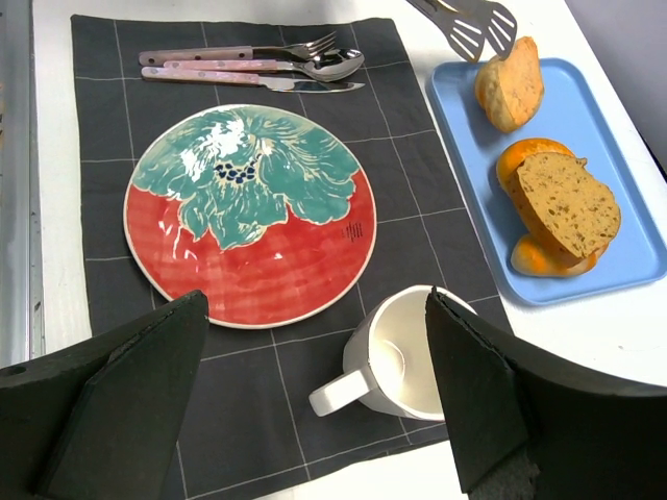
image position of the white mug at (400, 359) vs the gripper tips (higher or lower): lower
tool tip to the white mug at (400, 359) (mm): 221
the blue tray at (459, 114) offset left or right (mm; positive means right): 152
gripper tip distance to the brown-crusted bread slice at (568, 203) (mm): 339
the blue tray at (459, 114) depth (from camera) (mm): 479
